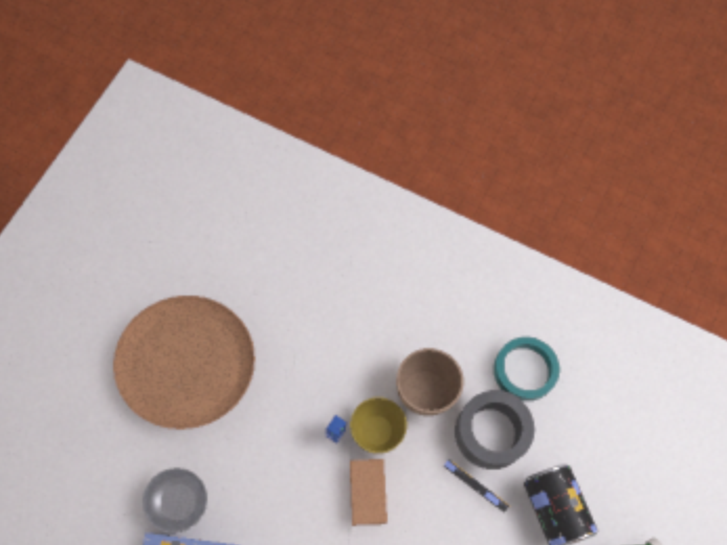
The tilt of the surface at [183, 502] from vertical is 89 degrees.
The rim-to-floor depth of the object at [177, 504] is 2.6cm.
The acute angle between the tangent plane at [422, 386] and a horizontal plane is 1 degree.
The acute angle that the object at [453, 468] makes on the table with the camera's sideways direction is 38 degrees.
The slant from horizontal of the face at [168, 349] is 0 degrees.
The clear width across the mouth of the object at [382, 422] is 8.1cm.
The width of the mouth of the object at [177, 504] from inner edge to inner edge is 8.9cm.
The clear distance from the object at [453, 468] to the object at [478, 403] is 1.9cm.
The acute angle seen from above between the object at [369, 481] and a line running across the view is 87 degrees.
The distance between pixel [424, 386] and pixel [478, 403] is 9.6cm.
